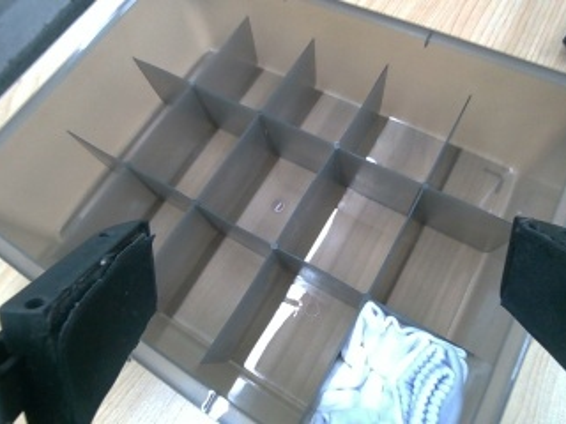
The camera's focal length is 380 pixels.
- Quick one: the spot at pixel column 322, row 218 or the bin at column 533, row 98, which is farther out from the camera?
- The spot at pixel column 322, row 218.
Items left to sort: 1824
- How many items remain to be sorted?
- 1824 items
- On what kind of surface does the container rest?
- The container rests on a light surface with a wood-grain appearance.
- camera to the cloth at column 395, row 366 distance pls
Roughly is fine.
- Roughly 18cm.
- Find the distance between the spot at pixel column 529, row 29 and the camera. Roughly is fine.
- Roughly 31cm.
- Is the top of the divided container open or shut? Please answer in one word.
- Open
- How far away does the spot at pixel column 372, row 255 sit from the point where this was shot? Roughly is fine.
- Roughly 26cm.
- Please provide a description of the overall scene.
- A translucent, brownish-grey plastic box divided into a grid of compartments is viewed from above. A light-coloured, bunched piece of fabric lies in one compartment near the bottom of the view, while the other visible compartments appear largely empty. Two dark gripper fingers are visible at the left and right edges.
